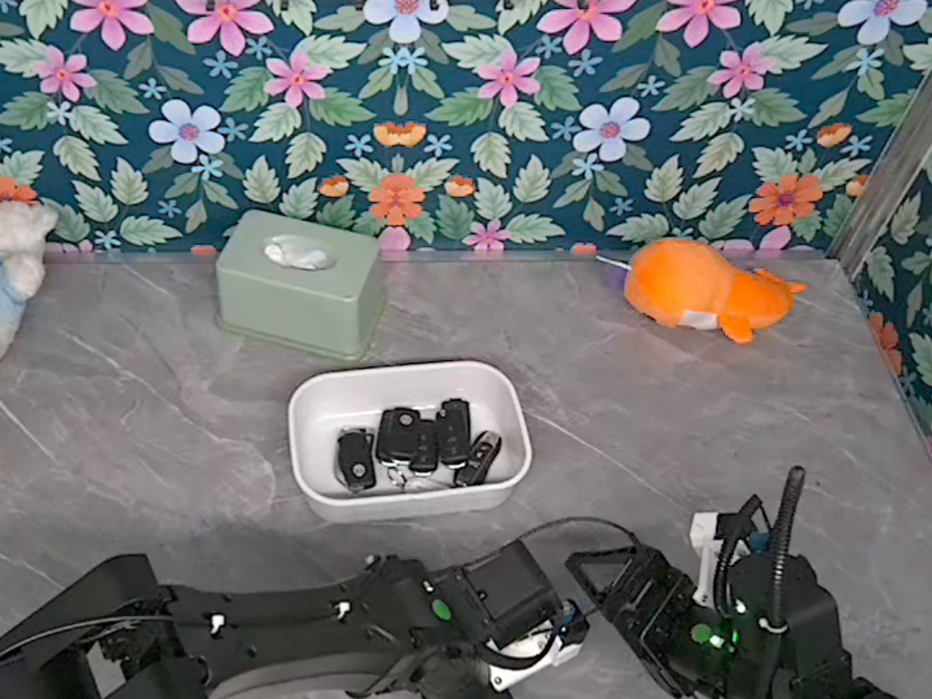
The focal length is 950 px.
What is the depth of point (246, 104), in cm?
109.3
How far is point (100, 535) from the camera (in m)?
0.980
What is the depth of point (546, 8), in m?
1.003
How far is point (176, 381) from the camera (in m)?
1.109
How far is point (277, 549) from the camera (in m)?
0.974
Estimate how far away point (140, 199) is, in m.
1.194
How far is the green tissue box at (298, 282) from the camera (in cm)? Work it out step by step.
True span ≈ 19.4 cm
Edge pixels: (215, 274), (381, 290)
Apparent span = √((381 - 215)² + (290 - 274)²) = 167 px
Depth = focal length · true span / apparent span = 950 · 19.4 / 167 = 110.4 cm
